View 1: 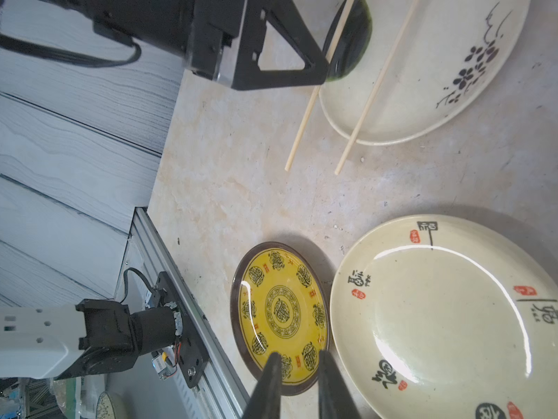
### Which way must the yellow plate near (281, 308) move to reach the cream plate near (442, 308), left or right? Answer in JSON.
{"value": "right"}

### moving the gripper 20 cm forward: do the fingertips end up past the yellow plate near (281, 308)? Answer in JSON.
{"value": true}

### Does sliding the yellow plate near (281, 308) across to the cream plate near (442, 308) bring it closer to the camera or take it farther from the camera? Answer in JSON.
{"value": "closer"}

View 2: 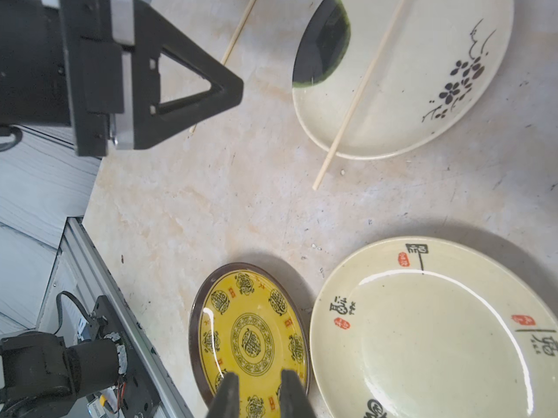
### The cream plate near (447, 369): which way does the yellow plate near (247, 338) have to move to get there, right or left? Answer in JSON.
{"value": "right"}

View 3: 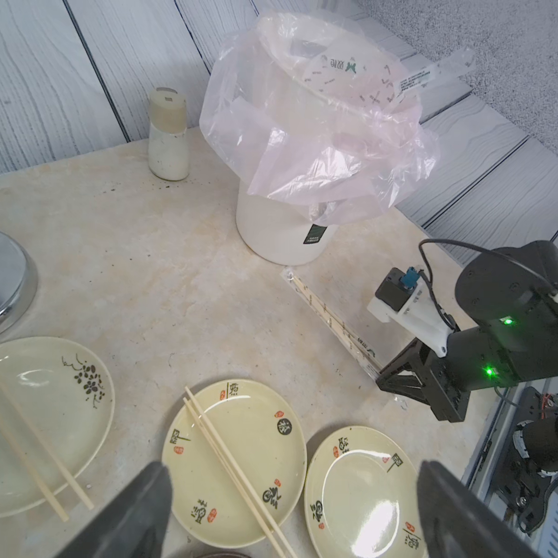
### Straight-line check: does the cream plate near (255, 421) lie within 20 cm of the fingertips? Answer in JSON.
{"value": false}

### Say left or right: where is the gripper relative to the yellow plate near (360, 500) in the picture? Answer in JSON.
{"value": "left"}

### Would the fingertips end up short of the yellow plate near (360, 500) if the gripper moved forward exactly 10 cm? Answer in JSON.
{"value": true}

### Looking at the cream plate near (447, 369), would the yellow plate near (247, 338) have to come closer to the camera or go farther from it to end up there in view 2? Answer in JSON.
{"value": "closer"}

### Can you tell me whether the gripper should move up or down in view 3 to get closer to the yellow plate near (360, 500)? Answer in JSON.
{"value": "down"}

